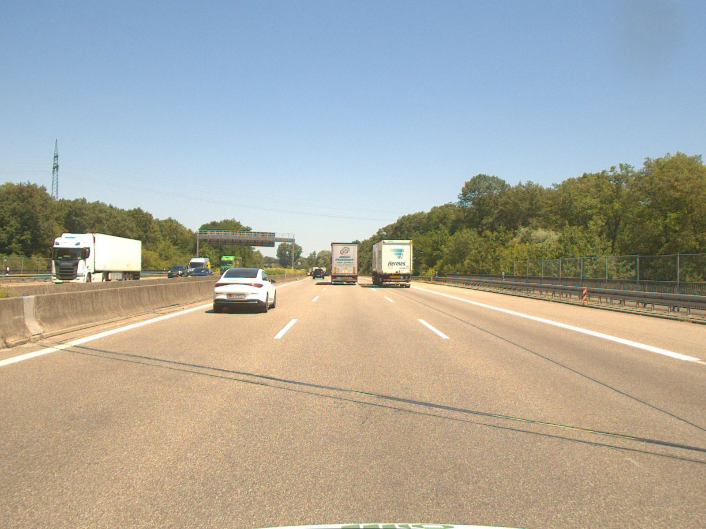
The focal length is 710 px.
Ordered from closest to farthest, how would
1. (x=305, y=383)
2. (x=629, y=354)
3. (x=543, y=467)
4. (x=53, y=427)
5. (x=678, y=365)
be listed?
1. (x=543, y=467)
2. (x=53, y=427)
3. (x=305, y=383)
4. (x=678, y=365)
5. (x=629, y=354)

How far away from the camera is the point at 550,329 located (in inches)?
755

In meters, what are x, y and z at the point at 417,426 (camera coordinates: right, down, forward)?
(0.66, 1.58, 7.26)

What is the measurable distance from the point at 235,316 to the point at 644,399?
17.2 m

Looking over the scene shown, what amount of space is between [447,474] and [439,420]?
202cm

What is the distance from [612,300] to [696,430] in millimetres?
23695

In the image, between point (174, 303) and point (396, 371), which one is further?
point (174, 303)

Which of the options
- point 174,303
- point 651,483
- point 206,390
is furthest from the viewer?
point 174,303

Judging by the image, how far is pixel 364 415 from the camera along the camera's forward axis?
778 cm

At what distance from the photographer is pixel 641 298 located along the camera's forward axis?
2603 centimetres

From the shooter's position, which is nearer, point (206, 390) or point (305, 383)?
point (206, 390)

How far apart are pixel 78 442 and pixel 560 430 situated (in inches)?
181

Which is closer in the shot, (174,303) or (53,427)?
(53,427)

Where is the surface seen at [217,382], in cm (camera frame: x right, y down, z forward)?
(-189, 158, 1000)

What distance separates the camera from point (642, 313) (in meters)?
25.2

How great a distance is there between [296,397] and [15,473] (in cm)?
387

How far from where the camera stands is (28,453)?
616 centimetres

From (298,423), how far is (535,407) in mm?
2841

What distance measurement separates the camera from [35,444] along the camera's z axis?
6.54m

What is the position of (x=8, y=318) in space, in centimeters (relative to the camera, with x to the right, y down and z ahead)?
(-670, 101, 1393)

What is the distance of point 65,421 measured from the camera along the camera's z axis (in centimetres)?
747

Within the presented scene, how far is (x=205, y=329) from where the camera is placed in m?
18.6

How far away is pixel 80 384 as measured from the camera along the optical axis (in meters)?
9.81
